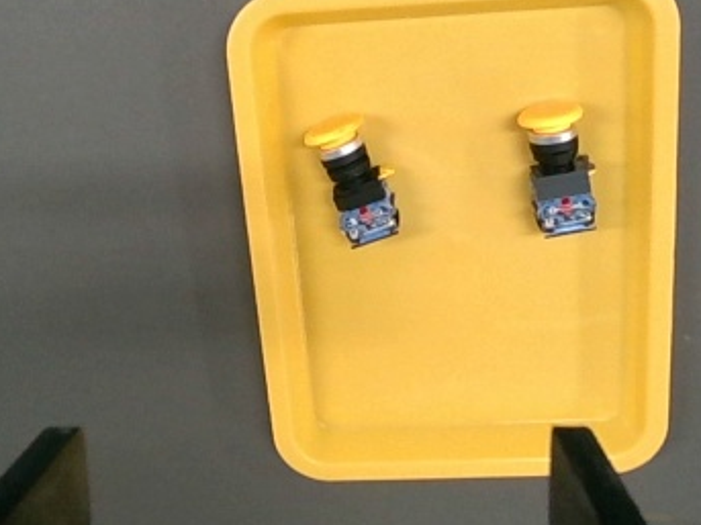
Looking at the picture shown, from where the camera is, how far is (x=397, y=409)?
1.904 ft

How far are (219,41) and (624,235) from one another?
29.2cm

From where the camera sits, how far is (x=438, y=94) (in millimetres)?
495

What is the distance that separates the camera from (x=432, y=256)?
0.535 metres

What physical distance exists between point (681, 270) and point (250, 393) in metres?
0.312

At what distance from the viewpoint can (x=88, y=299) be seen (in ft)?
1.874

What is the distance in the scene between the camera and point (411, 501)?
0.610 m

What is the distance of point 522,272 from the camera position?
53.4 cm

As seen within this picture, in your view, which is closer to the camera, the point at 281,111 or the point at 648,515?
the point at 281,111

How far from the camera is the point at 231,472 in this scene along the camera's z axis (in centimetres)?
61.4

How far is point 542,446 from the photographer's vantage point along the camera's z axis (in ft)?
1.850

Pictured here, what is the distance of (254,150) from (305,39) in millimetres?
77

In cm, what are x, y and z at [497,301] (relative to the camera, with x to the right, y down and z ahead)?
(10.0, 2.5, 54.4)

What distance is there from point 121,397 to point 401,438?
0.208 metres

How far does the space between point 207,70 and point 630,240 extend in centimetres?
29.6

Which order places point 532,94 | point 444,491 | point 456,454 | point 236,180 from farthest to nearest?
point 444,491 > point 456,454 > point 236,180 > point 532,94

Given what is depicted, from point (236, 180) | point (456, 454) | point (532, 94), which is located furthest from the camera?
point (456, 454)

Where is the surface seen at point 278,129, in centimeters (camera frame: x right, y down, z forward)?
(-4.6, -8.6, 50.6)

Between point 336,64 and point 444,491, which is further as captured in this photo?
point 444,491

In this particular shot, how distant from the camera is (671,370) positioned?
55.4cm

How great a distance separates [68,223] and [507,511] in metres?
0.381

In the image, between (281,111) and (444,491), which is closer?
(281,111)

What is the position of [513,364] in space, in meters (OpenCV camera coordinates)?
(0.114, 0.070, 0.560)
